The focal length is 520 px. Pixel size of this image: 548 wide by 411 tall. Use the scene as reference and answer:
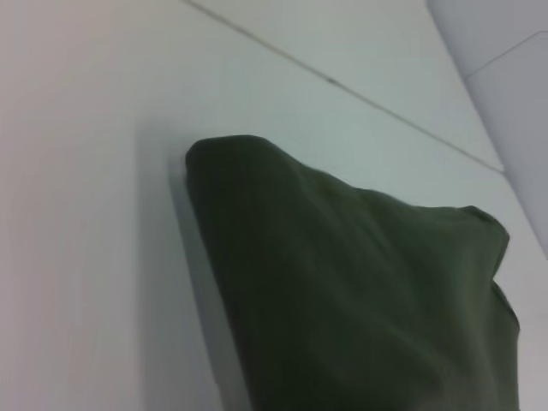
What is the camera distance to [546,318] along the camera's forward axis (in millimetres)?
582

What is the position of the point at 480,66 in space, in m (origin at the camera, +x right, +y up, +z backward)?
(0.325, 0.218, -0.804)

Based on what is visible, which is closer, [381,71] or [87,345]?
[87,345]

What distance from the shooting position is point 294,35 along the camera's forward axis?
41.2 centimetres

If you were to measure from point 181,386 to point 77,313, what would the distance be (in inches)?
1.80

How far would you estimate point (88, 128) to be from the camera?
0.212m

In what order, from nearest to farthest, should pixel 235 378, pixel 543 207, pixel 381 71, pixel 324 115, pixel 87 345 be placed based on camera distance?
1. pixel 87 345
2. pixel 235 378
3. pixel 324 115
4. pixel 381 71
5. pixel 543 207

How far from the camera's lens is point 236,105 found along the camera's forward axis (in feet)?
0.992

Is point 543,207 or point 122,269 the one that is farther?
point 543,207

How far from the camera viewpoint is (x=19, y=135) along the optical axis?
0.614 feet

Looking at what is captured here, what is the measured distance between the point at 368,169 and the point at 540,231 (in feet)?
1.435

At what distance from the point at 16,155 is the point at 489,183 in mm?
606

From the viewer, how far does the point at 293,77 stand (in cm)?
37.6

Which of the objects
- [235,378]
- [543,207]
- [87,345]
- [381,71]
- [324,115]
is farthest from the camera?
[543,207]

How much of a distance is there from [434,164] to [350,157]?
0.182 m

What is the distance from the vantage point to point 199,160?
0.240m

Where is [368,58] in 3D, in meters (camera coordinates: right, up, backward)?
(0.101, 0.151, -0.525)

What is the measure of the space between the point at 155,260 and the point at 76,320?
0.136ft

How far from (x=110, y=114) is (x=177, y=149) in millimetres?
35

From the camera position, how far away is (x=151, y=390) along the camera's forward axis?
179 millimetres

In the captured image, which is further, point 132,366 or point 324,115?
point 324,115

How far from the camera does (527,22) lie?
76.2cm

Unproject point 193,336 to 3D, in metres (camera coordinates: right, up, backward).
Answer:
(-0.029, -0.050, -0.203)
